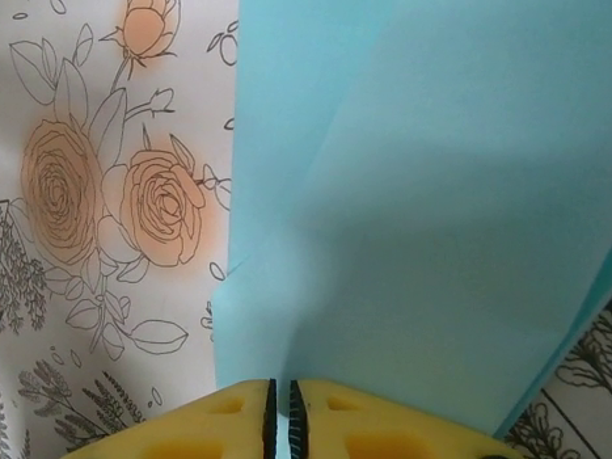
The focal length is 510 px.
**Question:** does the surface at [511, 164] exceed 4 cm in distance from the camera
**Answer:** yes

**Question:** Which one is deeper in the image, the surface at [271, 105] or the surface at [39, 422]?
**Answer:** the surface at [39, 422]

**Question:** The surface at [285, 220] is how far from the camera?
**Answer:** 8.7 cm

**Question:** distance camera the surface at [168, 20]
**Answer:** 10.0 cm

**Question:** Measure the straight-line distance from the surface at [168, 20] to the surface at [285, 220].
**Answer:** 4.9 cm

